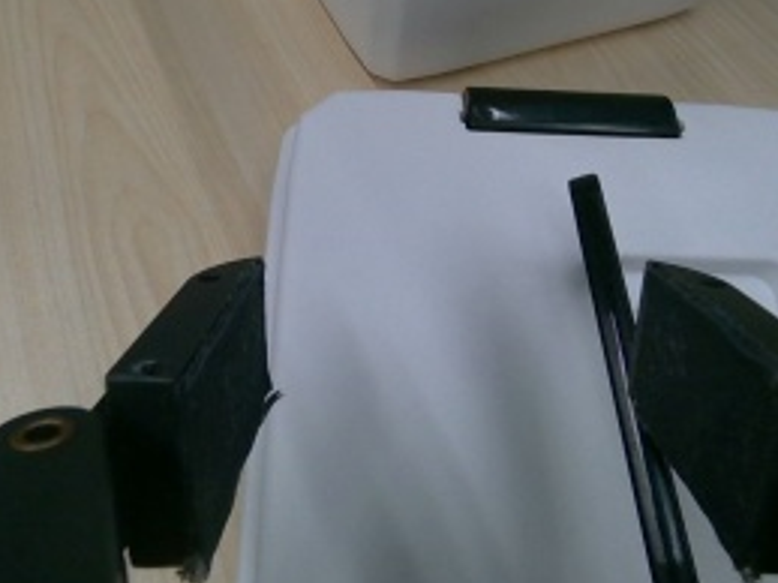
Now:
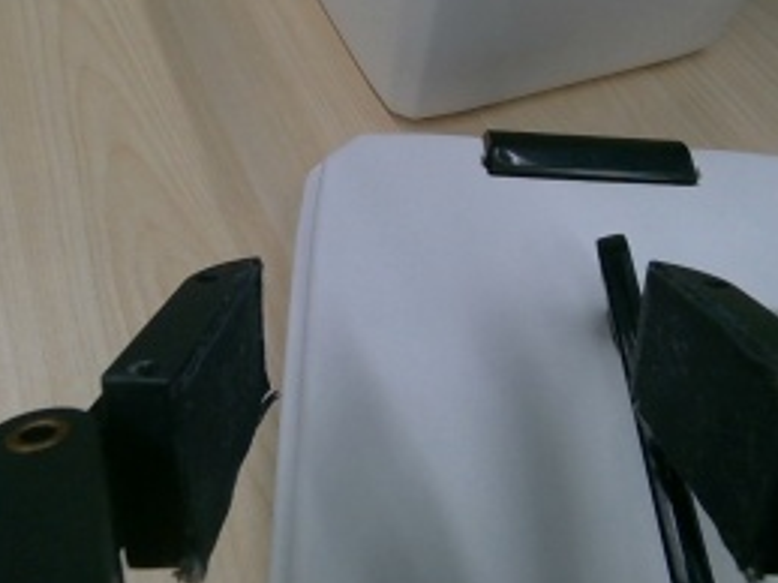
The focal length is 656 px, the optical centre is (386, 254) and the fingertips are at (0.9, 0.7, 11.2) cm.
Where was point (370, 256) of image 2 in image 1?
[345, 212]
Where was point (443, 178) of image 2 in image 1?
[420, 135]
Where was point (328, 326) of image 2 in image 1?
[301, 287]
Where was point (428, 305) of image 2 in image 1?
[403, 260]
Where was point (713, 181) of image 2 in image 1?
[697, 134]
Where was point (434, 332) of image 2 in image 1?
[408, 288]
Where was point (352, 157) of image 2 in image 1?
[329, 116]
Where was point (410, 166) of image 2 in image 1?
[386, 123]
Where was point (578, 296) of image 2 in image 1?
[553, 246]
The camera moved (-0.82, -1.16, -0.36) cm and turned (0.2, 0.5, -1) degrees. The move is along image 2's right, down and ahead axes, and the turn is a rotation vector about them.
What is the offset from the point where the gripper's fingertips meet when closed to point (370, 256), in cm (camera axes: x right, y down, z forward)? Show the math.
Match in image 1: (345, 212)
Lens distortion: small
Corrected for the turn = (345, 212) rotated by (-0.2, -0.5, 1) degrees = (340, 214)
Shift in y = 214 - 256 = -42 px
Pixels from centre = 214 - 254 = -40 px
Depth = (focal length · move down - pixels from centre · move ahead) / shift = (656 · (-1.16) - (-40) · (-0.36)) / (-42) = (-760.96 - 14.4) / (-42) = -775.36 / (-42) = 18.5 cm
Right of the camera = (x - centre x) · depth / focal length = (370 - 386) · 18.5 / 656 = -0.5 cm
Down from the camera = (y - centre y) · depth / focal length = (256 - 254) · 18.5 / 656 = 0.1 cm
Offset = (right, down, depth) - fingertips = (-0.5, 0.1, 18.5) - (0.9, 0.7, 11.2) = (-1.4, -0.6, 7.3) cm
Would the fingertips close on that exact spot? no
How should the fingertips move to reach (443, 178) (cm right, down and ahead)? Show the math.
Match in image 1: (420, 135)
Lens distortion: small
Corrected for the turn = (420, 135) rotated by (-0.2, -0.5, 1) degrees = (416, 138)
Shift in y = 138 - 178 = -40 px
Pixels from centre = 138 - 254 = -116 px
Depth = (focal length · move down - pixels from centre · move ahead) / shift = (656 · (-1.16) - (-116) · (-0.36)) / (-40) = (-760.96 - 41.76) / (-40) = -802.72 / (-40) = 20.1 cm
Right of the camera = (x - centre x) · depth / focal length = (443 - 386) · 20.1 / 656 = 1.7 cm
Down from the camera = (y - centre y) · depth / focal length = (178 - 254) · 20.1 / 656 = -2.3 cm
Offset = (right, down, depth) - fingertips = (1.7, -2.3, 20.1) - (0.9, 0.7, 11.2) = (0.8, -3.0, 8.9) cm
Would the fingertips close on that exact spot? no
